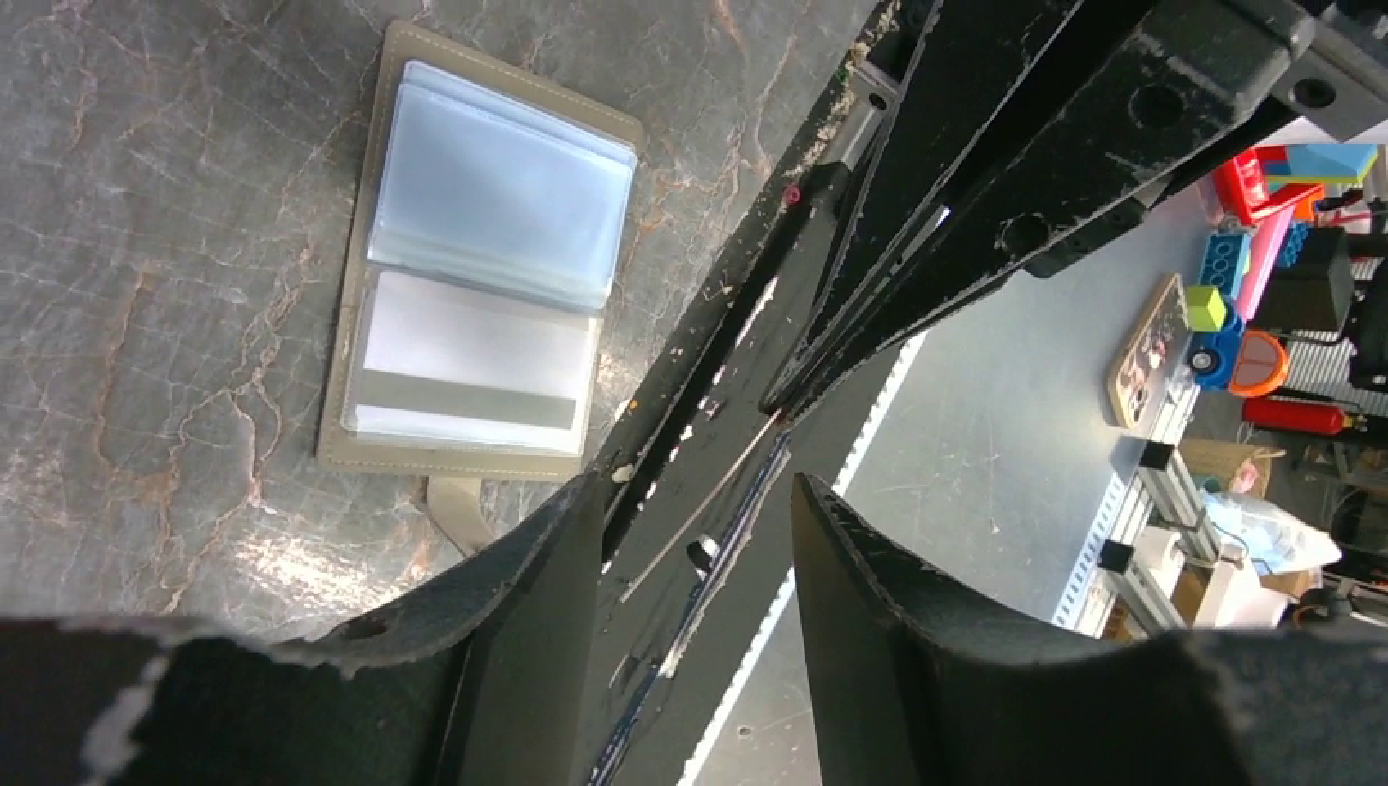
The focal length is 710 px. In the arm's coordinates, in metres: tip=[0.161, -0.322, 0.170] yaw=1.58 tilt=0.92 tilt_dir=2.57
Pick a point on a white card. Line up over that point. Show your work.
White card: at (472, 364)
Spot straight below the gripper: (464, 396)
Error right in the picture ≈ 0.004 m
Error up in the picture ≈ 0.012 m
Picture right, in the arm's axes = (cos(yaw), sin(yaw)) = (cos(1.58), sin(1.58)) = (-0.009, 1.000)
Picture up, in the arm's axes = (-sin(yaw), cos(yaw)) = (-1.000, -0.009)
Move = error right × picture right + error up × picture up = 0.004 × (-0.009, 1.000) + 0.012 × (-1.000, -0.009) = (-0.012, 0.004) m
Goal = tip + move = (0.161, -0.322) + (-0.012, 0.004) = (0.149, -0.318) m
Distance to move = √((-0.012)² + 0.004²) = 0.013 m
Lined up before moving (within 0.02 m)? 0.013 < 0.02, so yes
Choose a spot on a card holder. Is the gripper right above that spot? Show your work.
Card holder: at (475, 264)
Spot straight below the gripper: (464, 396)
Error right in the picture ≈ 0.005 m
Error up in the picture ≈ 0.050 m
Picture right, in the arm's axes = (cos(yaw), sin(yaw)) = (cos(1.58), sin(1.58)) = (-0.009, 1.000)
Picture up, in the arm's axes = (-sin(yaw), cos(yaw)) = (-1.000, -0.009)
Move = error right × picture right + error up × picture up = 0.005 × (-0.009, 1.000) + 0.050 × (-1.000, -0.009) = (-0.050, 0.005) m
Goal = tip + move = (0.161, -0.322) + (-0.050, 0.005) = (0.111, -0.317) m
Distance to move = √((-0.050)² + 0.005²) = 0.050 m
Lined up (within 0.02 m)? 0.050 ≥ 0.02, so no
